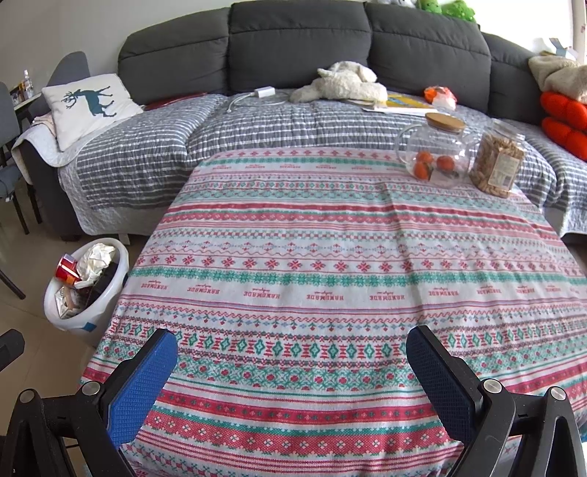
### Is a grey sofa in the frame? Reply YES or NO.
YES

### does the spot at pixel (188, 94) sit further than 40 centimetres away from the lens
Reply YES or NO.
YES

### What's the depth to the spot at pixel (414, 63) in cm? Reply in plain English.
It's about 81.4 centimetres away.

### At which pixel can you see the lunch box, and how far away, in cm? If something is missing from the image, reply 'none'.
none

### Q: distance between the bin at (121, 257) and the spot at pixel (317, 168) in cm? Reply in plain English. If something is missing from the image, reply 'none'.
Estimated: 39.6 centimetres.

### Report the depth value at the patterned tablecloth at (330, 257). (in cm) Reply in plain English. If something is missing from the image, reply 'none'.
Roughly 33.2 centimetres from the viewpoint.

